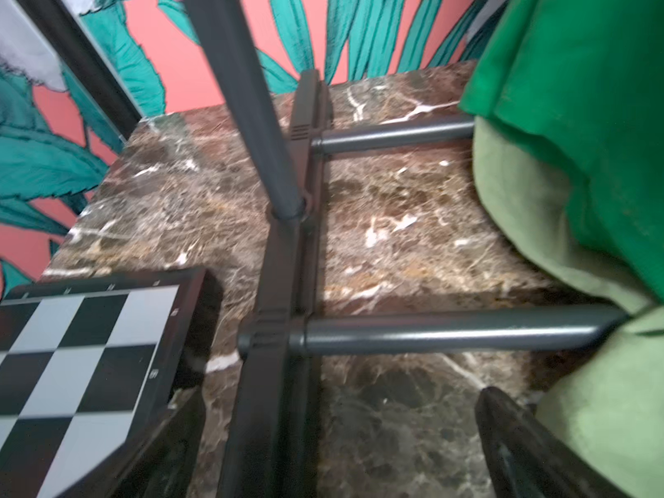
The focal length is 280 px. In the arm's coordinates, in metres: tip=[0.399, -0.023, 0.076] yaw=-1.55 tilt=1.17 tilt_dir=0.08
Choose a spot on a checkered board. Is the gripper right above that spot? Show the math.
Checkered board: at (53, 358)
Spot straight below the gripper: (354, 430)
Offset right in the picture ≈ -0.167 m
Offset up in the picture ≈ 0.032 m
Picture right, in the arm's axes = (cos(yaw), sin(yaw)) = (cos(-1.55), sin(-1.55)) = (0.021, -1.000)
Picture up, in the arm's axes = (-sin(yaw), cos(yaw)) = (1.000, 0.021)
Move = offset right × picture right + offset up × picture up = -0.167 × (0.021, -1.000) + 0.032 × (1.000, 0.021) = (0.028, 0.168) m
Target = tip + move = (0.399, -0.023) + (0.028, 0.168) = (0.427, 0.145) m
Distance to move = √(0.028² + 0.168²) = 0.170 m
Lined up (within 0.02 m)? 0.170 ≥ 0.02, so no
